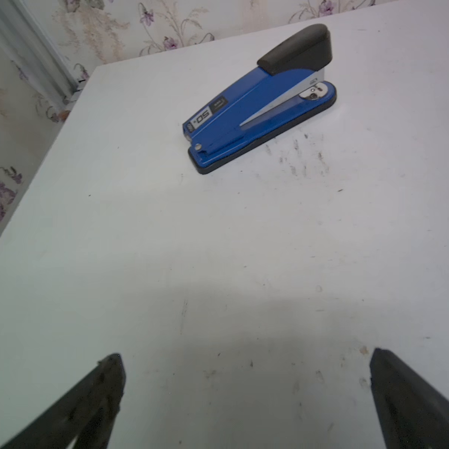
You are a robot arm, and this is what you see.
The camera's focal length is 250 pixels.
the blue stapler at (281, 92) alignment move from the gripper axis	right: 25 millimeters, up: 83 millimeters
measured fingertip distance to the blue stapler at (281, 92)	187 millimeters
